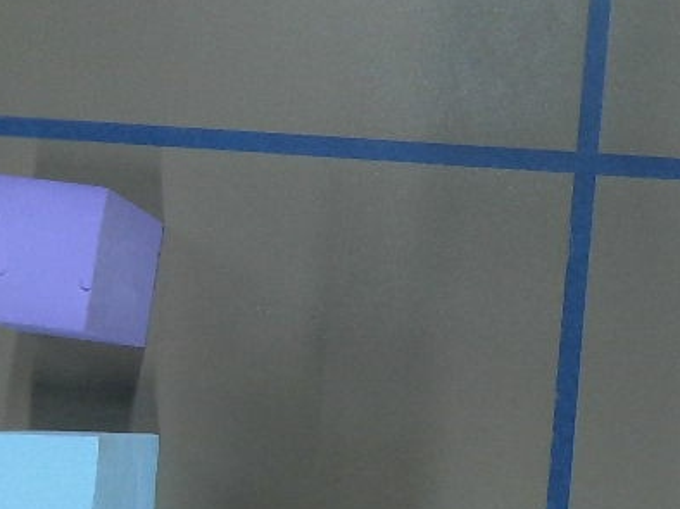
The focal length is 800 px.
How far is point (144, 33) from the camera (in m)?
0.393
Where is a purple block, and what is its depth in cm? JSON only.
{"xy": [54, 257], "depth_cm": 32.4}
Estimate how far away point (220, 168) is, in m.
0.385
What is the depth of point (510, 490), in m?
0.363
